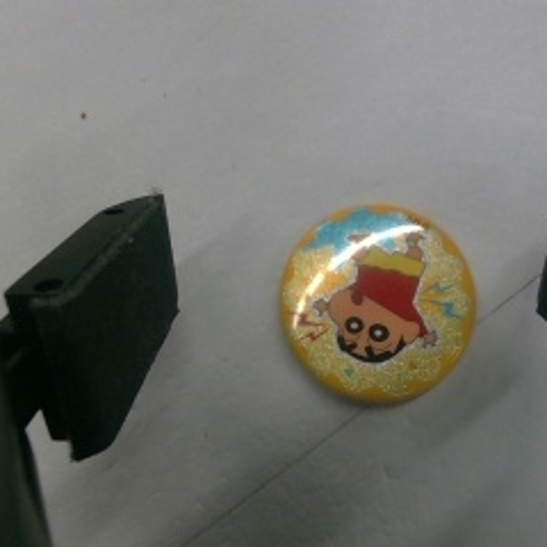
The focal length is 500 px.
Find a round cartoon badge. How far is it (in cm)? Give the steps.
Pixel: (377, 281)
Endpoints: (378, 206), (378, 402)
Size in the image = 402 - 206 = 196 px
True size: about 4.3 cm
Depth = focal length * true size / size in the image = 500 * 4.3 / 196 = 11.0 cm
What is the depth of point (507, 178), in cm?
11.6
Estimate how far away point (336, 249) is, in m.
0.108
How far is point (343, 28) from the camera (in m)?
0.121
